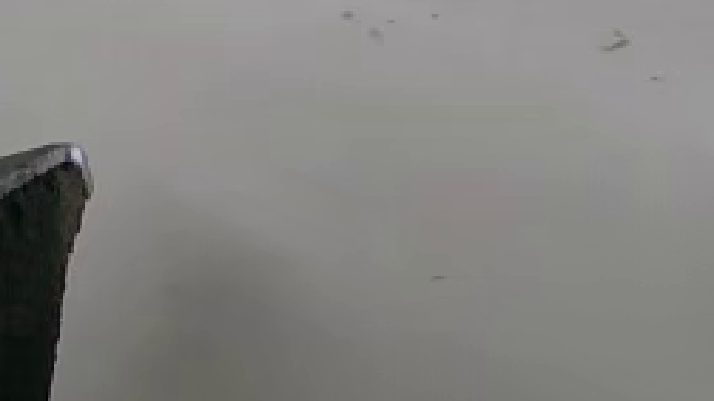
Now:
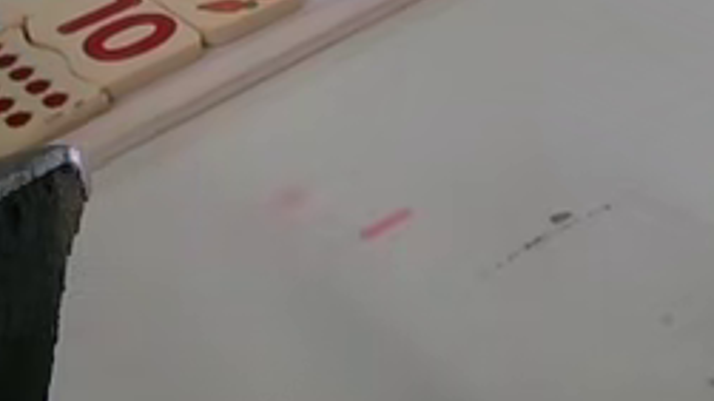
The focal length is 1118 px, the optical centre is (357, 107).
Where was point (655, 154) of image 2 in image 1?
out of view
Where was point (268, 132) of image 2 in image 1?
out of view
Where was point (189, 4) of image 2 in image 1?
out of view
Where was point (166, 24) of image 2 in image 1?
out of view
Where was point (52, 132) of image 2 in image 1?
out of view
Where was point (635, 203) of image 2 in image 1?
out of view
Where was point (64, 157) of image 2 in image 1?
on the gripper
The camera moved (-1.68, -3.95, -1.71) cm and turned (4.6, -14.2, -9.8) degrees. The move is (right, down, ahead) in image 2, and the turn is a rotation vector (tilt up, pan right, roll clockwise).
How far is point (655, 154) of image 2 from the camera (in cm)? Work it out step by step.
Same point in image 1: out of view, so can't triangulate
Estimated depth ≈ 21.4 cm
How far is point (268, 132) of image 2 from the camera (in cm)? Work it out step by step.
Same point in image 1: out of view, so can't triangulate
Estimated depth ≈ 22.6 cm
